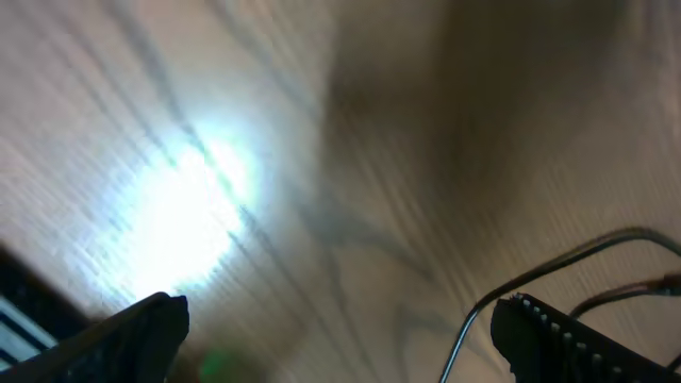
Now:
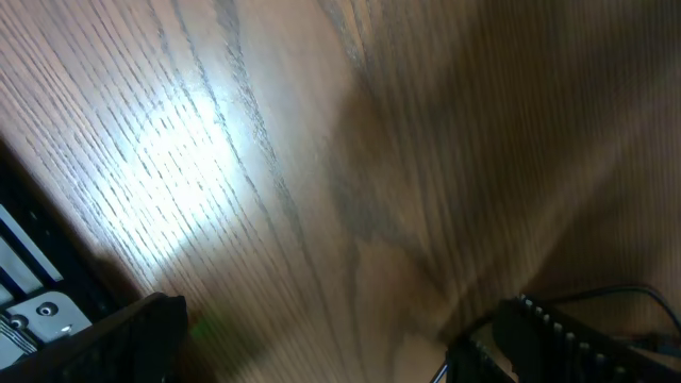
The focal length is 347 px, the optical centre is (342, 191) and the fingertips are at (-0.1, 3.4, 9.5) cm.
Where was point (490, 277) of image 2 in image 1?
[476, 254]
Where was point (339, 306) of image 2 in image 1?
[333, 317]
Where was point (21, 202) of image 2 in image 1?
[12, 286]
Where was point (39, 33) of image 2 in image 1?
out of view
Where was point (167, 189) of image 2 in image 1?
[141, 240]
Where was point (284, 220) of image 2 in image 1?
[256, 244]
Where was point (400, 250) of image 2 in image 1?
[376, 248]
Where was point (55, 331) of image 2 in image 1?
out of view
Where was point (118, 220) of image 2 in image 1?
[101, 278]
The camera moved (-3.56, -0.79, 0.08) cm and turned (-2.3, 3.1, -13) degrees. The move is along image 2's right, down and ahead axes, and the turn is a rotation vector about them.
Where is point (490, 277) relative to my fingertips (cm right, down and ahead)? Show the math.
In image 1: (476, 254)
Lens distortion: small
Corrected for the turn = (476, 254) rotated by (2.3, -3.1, 13) degrees = (439, 264)
Shift in x = 439 - 490 = -51 px
Pixels from centre = 439 - 342 = 97 px
Depth = (focal length × move right - pixels from centre × move ahead) / shift = (347 × (-3.56) - 97 × 0.08) / (-51) = (-1235.32 - 7.76) / (-51) = -1243.08 / (-51) = 24.4 cm
Right of the camera = (x - centre x) × depth / focal length = (490 - 342) × 24.4 / 347 = 10.4 cm
Down from the camera = (y - centre y) × depth / focal length = (277 - 191) × 24.4 / 347 = 6.0 cm
From the fingertips = (right, down, depth) - fingertips = (10.4, 6.0, 24.4) - (-0.1, 3.4, 9.5) = (10.5, 2.6, 14.9) cm
If I closed now, would that point be between the fingertips? no
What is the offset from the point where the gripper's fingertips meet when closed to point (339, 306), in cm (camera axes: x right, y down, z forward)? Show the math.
In image 1: (333, 317)
Lens distortion: small
Corrected for the turn = (333, 317) rotated by (2.3, -3.1, 13) degrees = (288, 295)
Shift in x = 288 - 339 = -51 px
Pixels from centre = 288 - 342 = -54 px
Depth = (focal length × move right - pixels from centre × move ahead) / shift = (347 × (-3.56) - (-54) × 0.08) / (-51) = (-1235.32 - (-4.32)) / (-51) = -1231 / (-51) = 24.1 cm
Right of the camera = (x - centre x) × depth / focal length = (339 - 342) × 24.1 / 347 = -0.2 cm
Down from the camera = (y - centre y) × depth / focal length = (306 - 191) × 24.1 / 347 = 8.0 cm
From the fingertips = (right, down, depth) - fingertips = (-0.2, 8.0, 24.1) - (-0.1, 3.4, 9.5) = (-0.1, 4.6, 14.6) cm
If I closed now, would that point be between the fingertips? no
